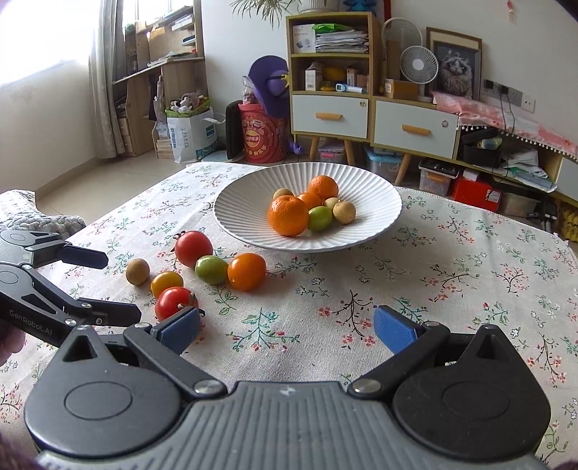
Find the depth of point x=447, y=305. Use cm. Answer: The camera is separated from point x=447, y=305 by 20.8 cm.
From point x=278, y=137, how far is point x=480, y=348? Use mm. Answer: The actual distance between point x=278, y=137 and point x=480, y=348 is close to 1462 mm.
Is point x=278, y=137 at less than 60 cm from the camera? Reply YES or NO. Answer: NO
